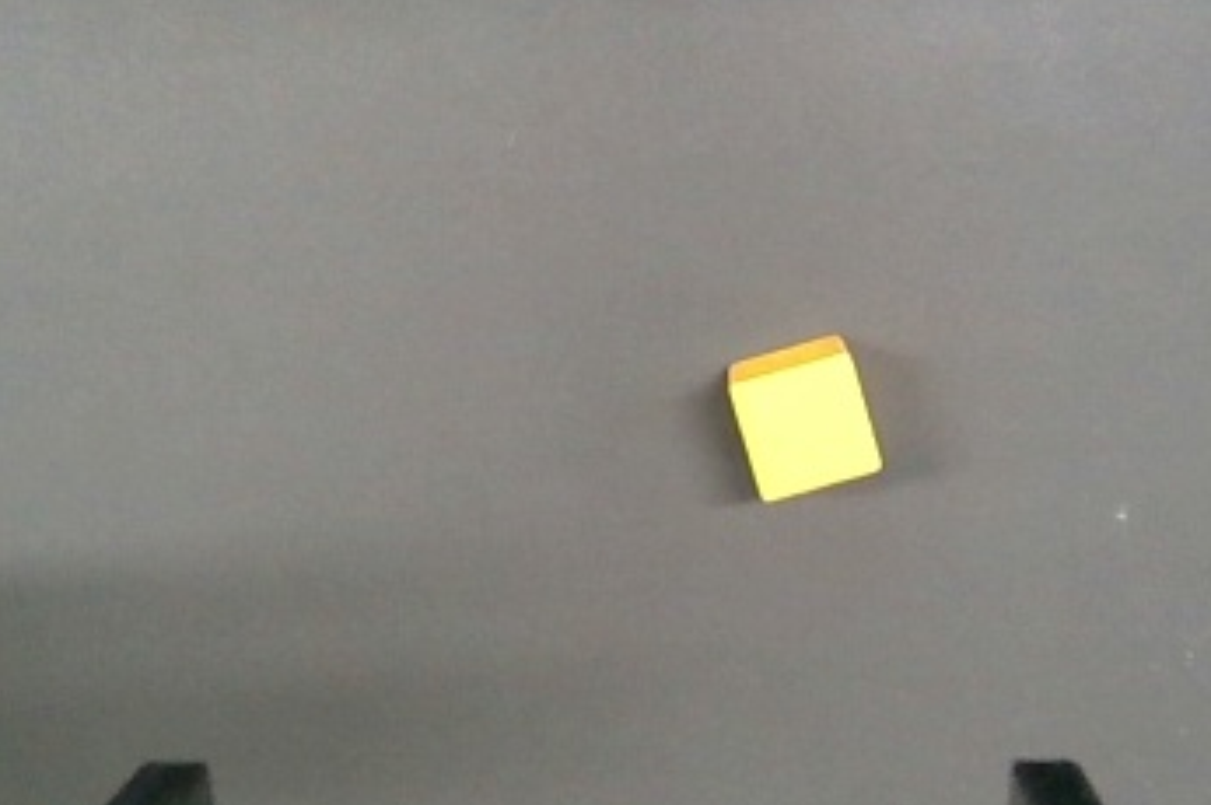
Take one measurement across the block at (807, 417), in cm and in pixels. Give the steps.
Real size: about 5.3 cm
Edges: (739, 437), (867, 401)
Size in pixels = sqrt((867 - 739)^2 + (437 - 401)^2) = 133 px
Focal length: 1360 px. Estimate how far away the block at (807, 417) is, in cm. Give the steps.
Depth = focal length * real size / size in pixels = 1360 * 5.3 / 133 = 54.2 cm
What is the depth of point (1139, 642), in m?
0.60
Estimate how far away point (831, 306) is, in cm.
58.5
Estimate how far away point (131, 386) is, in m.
0.60
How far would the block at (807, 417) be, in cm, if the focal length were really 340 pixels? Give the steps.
Depth = focal length * real size / size in pixels = 340 * 5.3 / 133 = 13.5 cm
